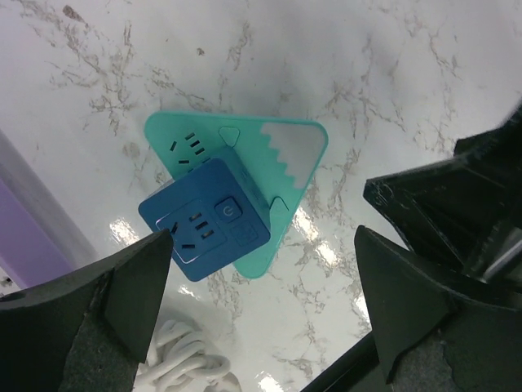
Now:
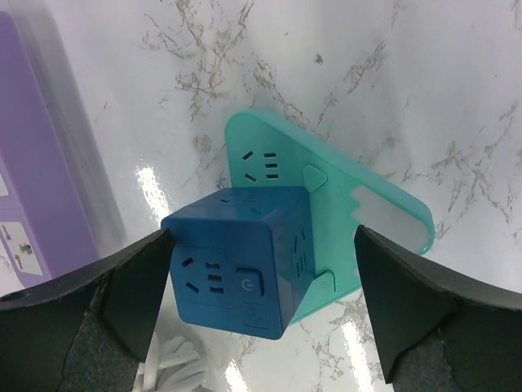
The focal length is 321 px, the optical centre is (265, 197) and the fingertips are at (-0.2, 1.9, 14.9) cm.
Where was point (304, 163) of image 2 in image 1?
[218, 128]
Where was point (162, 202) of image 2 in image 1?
[116, 210]
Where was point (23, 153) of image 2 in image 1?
out of view
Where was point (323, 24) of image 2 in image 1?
[193, 23]
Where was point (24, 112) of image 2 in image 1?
out of view
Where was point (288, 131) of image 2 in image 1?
[196, 113]
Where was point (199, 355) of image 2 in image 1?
[193, 329]
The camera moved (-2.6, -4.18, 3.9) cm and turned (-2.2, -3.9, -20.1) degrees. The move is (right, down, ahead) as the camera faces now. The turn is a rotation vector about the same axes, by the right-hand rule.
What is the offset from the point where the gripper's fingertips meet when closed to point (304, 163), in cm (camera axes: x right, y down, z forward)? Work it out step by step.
Match in image 1: (218, 128)
Lens distortion: small
Corrected for the turn = (218, 128) rotated by (2.2, 3.9, 20.1) degrees = (268, 107)
Disparity in y = 107 - 163 = -56 px
Pixels from centre = 107 - 197 = -90 px
Depth = (focal length × move down - pixels from centre × move ahead) / disparity = (321 × (-4.18) - (-90) × 3.9) / (-56) = (-1341.78 - (-351)) / (-56) = -990.78 / (-56) = 17.7 cm
Right of the camera = (x - centre x) × depth / focal length = (304 - 265) × 17.7 / 321 = 2.2 cm
Down from the camera = (y - centre y) × depth / focal length = (163 - 197) × 17.7 / 321 = -1.9 cm
From the fingertips = (right, down, depth) - fingertips = (2.2, -1.9, 17.7) - (-0.2, 1.9, 14.9) = (2.4, -3.8, 2.8) cm
Between the fingers? no
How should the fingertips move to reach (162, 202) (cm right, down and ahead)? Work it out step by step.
Match in image 1: (116, 210)
Lens distortion: small
Corrected for the turn = (116, 210) rotated by (2.2, 3.9, 20.1) degrees = (148, 151)
Disparity in y = 151 - 202 = -51 px
Pixels from centre = 151 - 197 = -46 px
Depth = (focal length × move down - pixels from centre × move ahead) / disparity = (321 × (-4.18) - (-46) × 3.9) / (-51) = (-1341.78 - (-179.4)) / (-51) = -1162.38 / (-51) = 22.8 cm
Right of the camera = (x - centre x) × depth / focal length = (162 - 265) × 22.8 / 321 = -7.3 cm
Down from the camera = (y - centre y) × depth / focal length = (202 - 197) × 22.8 / 321 = 0.4 cm
From the fingertips = (right, down, depth) - fingertips = (-7.3, 0.4, 22.8) - (-0.2, 1.9, 14.9) = (-7.1, -1.5, 7.9) cm
Between the fingers? no
